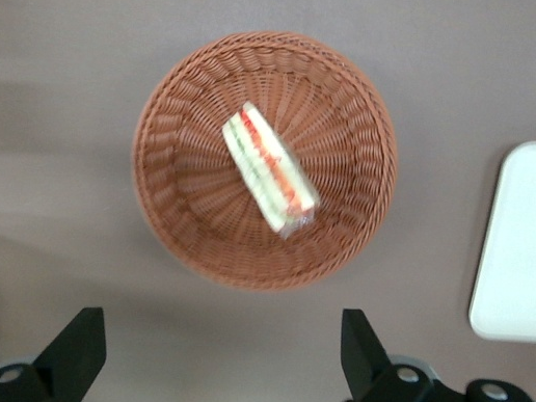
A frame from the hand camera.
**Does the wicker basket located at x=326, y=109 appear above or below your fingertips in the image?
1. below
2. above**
2

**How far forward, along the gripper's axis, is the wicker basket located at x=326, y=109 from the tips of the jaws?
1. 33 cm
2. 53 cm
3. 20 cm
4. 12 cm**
1

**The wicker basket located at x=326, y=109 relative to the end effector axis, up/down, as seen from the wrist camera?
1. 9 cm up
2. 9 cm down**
1

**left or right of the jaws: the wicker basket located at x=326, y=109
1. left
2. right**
2

